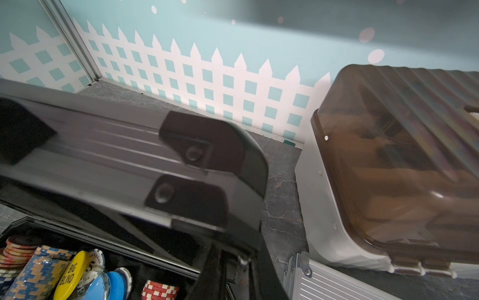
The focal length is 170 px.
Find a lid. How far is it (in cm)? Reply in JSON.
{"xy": [395, 118], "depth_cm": 14.0}
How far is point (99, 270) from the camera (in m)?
0.215
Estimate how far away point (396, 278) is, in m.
0.254
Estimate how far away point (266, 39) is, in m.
0.327
